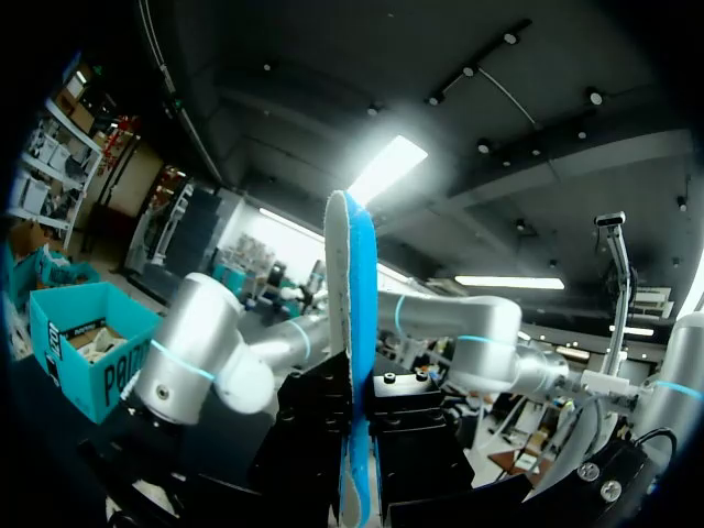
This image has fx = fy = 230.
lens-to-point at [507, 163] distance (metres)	1.75
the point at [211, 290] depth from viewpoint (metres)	0.27
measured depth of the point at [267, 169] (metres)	3.90
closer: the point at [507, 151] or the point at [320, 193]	point at [507, 151]
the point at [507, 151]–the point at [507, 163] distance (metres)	0.15
